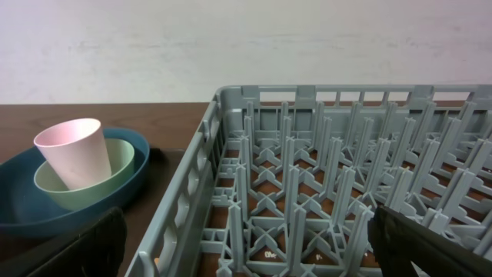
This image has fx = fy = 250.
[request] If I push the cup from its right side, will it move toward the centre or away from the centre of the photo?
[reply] away from the centre
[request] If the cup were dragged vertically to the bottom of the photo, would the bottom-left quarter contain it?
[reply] yes
